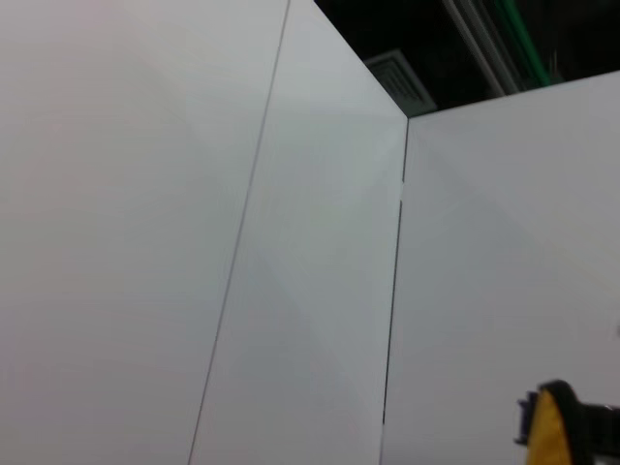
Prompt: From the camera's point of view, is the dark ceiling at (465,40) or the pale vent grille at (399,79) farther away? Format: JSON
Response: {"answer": "pale vent grille"}

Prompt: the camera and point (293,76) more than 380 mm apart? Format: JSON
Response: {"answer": true}

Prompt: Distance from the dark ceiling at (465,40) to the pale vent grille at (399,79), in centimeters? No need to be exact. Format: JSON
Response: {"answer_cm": 55}

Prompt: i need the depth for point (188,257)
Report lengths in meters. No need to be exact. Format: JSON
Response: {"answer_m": 0.64}

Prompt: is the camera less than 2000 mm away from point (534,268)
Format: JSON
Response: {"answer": true}

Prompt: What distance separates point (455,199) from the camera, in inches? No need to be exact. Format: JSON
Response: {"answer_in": 42}

